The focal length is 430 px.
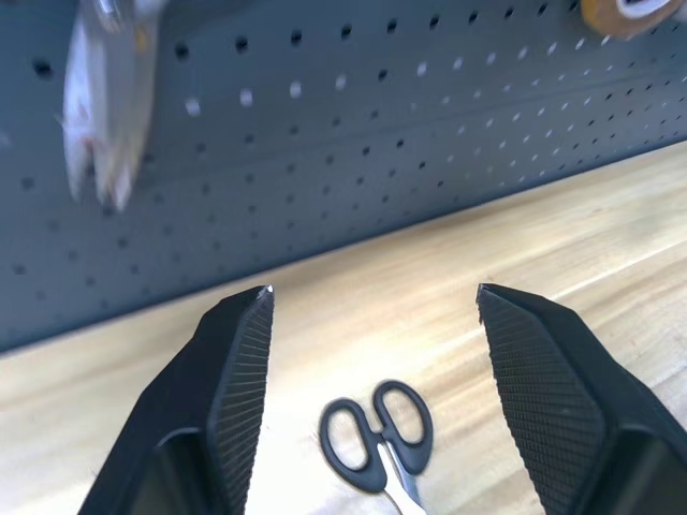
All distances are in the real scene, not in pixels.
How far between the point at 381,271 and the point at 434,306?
4.4cm

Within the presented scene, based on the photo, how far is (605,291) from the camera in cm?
32.1

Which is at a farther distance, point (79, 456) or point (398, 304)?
point (398, 304)

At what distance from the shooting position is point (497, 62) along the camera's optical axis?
24.6 centimetres

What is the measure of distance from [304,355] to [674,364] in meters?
0.251

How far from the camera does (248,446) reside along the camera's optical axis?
0.245ft

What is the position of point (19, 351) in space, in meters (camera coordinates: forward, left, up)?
(0.252, 0.195, -0.056)

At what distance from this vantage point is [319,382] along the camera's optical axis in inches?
10.07

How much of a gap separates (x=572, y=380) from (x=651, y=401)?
0.035 ft

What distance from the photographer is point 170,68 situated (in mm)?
161

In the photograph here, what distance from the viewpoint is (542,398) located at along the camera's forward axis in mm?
73

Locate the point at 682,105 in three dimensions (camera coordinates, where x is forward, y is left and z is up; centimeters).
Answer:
(40.2, -32.6, 14.7)

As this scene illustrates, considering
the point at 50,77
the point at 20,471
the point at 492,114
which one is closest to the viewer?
the point at 50,77

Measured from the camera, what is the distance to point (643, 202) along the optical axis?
389 millimetres

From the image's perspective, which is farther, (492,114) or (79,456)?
(492,114)

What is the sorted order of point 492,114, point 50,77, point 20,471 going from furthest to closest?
point 492,114 → point 20,471 → point 50,77

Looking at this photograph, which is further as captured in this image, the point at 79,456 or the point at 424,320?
the point at 424,320

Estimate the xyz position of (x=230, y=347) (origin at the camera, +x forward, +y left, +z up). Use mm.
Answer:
(73, 19, -15)

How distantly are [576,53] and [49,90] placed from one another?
0.293 metres

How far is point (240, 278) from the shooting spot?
0.975 feet

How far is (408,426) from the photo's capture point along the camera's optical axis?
0.245 metres

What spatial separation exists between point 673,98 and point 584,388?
1.482 feet

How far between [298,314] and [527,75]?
21.3cm
